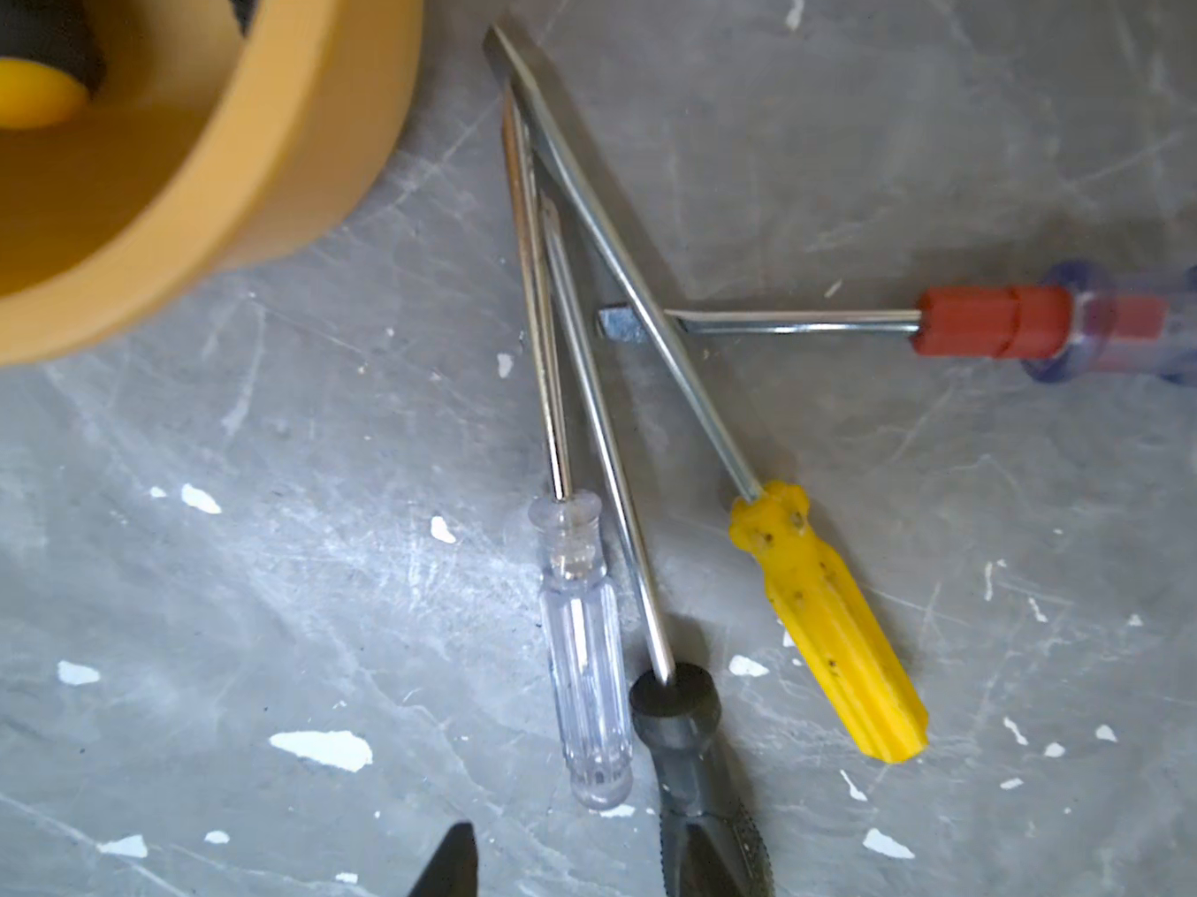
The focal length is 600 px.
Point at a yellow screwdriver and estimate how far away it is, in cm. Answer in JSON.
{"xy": [827, 618], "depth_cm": 12.5}
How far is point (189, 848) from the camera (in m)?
0.171
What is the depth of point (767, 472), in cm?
13.2
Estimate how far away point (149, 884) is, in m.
0.176
